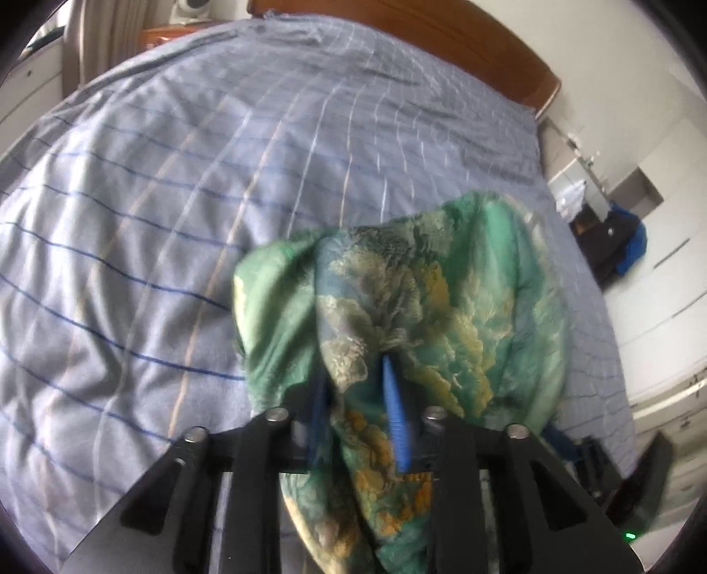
Where in the image can you see a pale blue checked bed cover? Answer: (154, 220)
Is it the case that pixel (507, 84) lies farther from the camera than pixel (238, 161)? Return a boolean. Answer: True
what is distance between pixel (397, 166) and pixel (474, 91)
Give it in cm. Round it. Answer: About 123 centimetres
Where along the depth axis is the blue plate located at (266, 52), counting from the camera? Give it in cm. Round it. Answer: Blue plate not found
